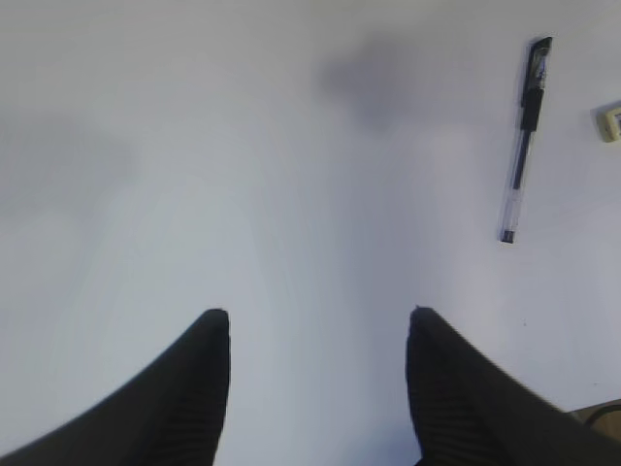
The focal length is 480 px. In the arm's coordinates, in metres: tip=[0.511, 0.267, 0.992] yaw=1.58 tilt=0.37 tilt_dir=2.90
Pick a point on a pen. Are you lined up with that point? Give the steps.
Pen: pixel (539, 50)
Where the gripper would land: (286, 257)
Error right in the image ≈ 0.182 m
Error up in the image ≈ 0.150 m
Image right, in the arm's axes = (cos(yaw), sin(yaw)) = (cos(1.58), sin(1.58)) = (-0.009, 1.000)
Image up, in the arm's axes = (-sin(yaw), cos(yaw)) = (-1.000, -0.009)
Move = error right × image right + error up × image up = 0.182 × (-0.009, 1.000) + 0.150 × (-1.000, -0.009) = (-0.152, 0.181) m
Goal = tip + move = (0.511, 0.267) + (-0.152, 0.181) = (0.359, 0.448) m
Distance to move = √((-0.152)² + 0.181²) = 0.236 m
Lined up (within 0.02 m)? 0.236 ≥ 0.02, so no
